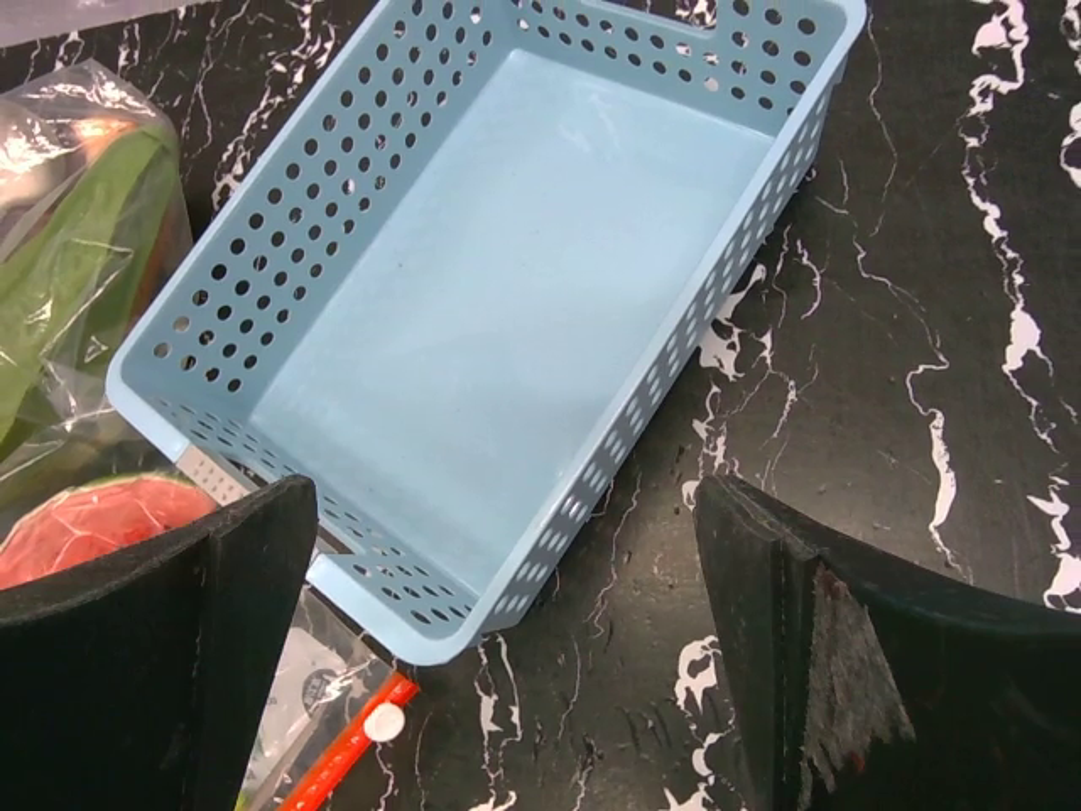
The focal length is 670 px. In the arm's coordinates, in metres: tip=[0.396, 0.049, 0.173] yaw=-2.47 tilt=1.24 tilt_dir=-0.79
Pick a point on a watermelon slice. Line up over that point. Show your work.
Watermelon slice: at (95, 519)
Going straight down, the gripper lands at: (620, 564)
Offset right in the picture: about -0.260 m
Offset up in the picture: about 0.028 m
Picture right, in the arm's axes = (cos(yaw), sin(yaw)) = (cos(-2.47), sin(-2.47)) = (-0.783, -0.622)
Picture up, in the arm's axes = (-sin(yaw), cos(yaw)) = (0.622, -0.783)
Move = offset right * picture right + offset up * picture up = -0.260 * (-0.783, -0.622) + 0.028 * (0.622, -0.783) = (0.221, 0.140) m
Goal = tip + move = (0.396, 0.049) + (0.221, 0.140) = (0.617, 0.189) m
Distance to move = sqrt(0.221^2 + 0.140^2) = 0.262 m
Already lined up (within 0.02 m)? 0.262 >= 0.02, so no
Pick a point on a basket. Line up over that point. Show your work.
Basket: at (448, 299)
Going straight down, the gripper lands at: (620, 564)
Offset right in the picture: about -0.084 m
Offset up in the picture: about 0.140 m
Picture right, in the arm's axes = (cos(yaw), sin(yaw)) = (cos(-2.47), sin(-2.47)) = (-0.783, -0.622)
Picture up, in the arm's axes = (-sin(yaw), cos(yaw)) = (0.622, -0.783)
Move = offset right * picture right + offset up * picture up = -0.084 * (-0.783, -0.622) + 0.140 * (0.622, -0.783) = (0.153, -0.057) m
Goal = tip + move = (0.396, 0.049) + (0.153, -0.057) = (0.549, -0.008) m
Distance to move = sqrt(0.153^2 + (-0.057)^2) = 0.163 m
Already lined up (within 0.02 m)? 0.163 >= 0.02, so no
